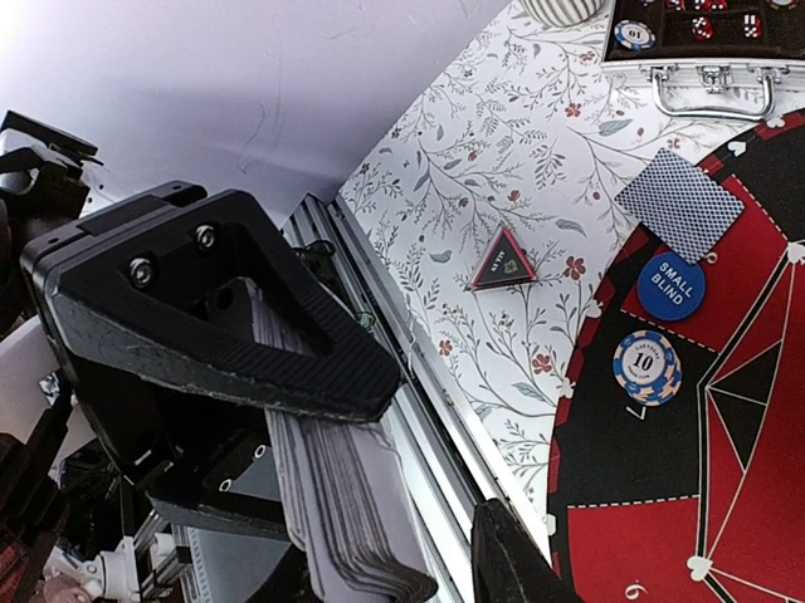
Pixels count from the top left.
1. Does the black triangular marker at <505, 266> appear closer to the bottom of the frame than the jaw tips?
No.
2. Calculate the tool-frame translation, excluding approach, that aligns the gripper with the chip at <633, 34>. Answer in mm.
In the gripper's frame, pointing the fingers straight at the chip at <633, 34> calls for a shift of 213 mm to the right and 179 mm up.
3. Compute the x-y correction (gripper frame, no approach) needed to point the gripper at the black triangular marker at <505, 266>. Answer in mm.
Move 83 mm to the right and 36 mm down.
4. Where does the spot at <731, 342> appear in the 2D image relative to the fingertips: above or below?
In the 2D image, the spot at <731, 342> is above the fingertips.
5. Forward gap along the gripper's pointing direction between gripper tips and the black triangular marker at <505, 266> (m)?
0.263 m ahead.
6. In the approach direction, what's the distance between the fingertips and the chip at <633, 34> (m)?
0.319 m ahead.
